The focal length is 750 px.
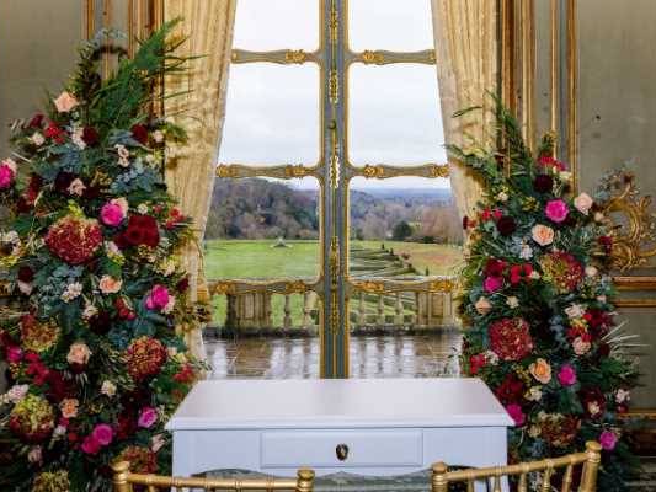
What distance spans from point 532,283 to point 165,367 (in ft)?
4.92

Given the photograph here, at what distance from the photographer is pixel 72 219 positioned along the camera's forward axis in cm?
262

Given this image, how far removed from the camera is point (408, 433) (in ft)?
5.82

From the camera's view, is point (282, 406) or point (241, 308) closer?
point (282, 406)

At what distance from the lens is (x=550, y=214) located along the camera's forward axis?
9.87 feet

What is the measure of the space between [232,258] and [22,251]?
5.02 feet

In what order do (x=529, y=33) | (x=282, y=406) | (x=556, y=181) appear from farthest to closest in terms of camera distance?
1. (x=529, y=33)
2. (x=556, y=181)
3. (x=282, y=406)

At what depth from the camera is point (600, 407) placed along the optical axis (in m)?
3.03

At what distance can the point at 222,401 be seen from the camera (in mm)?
1947

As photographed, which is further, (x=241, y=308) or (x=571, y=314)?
(x=241, y=308)

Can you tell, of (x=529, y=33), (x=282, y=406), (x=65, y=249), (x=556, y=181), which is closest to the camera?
(x=282, y=406)

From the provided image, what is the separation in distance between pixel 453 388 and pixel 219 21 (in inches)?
101

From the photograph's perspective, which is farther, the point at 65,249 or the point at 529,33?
the point at 529,33

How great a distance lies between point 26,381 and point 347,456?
59.7 inches

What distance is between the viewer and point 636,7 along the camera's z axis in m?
3.99

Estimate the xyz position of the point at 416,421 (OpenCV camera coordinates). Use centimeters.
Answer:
(21, 41, 176)

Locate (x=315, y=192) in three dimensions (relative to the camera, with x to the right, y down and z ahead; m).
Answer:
(-0.07, -0.30, 4.16)

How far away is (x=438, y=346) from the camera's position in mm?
4174

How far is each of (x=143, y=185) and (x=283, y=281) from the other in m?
1.50

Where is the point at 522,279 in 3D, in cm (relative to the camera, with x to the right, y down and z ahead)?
(80, 14, 305)

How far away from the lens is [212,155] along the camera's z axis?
391 centimetres

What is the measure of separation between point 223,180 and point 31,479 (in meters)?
1.86

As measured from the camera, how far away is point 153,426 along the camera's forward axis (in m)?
2.82
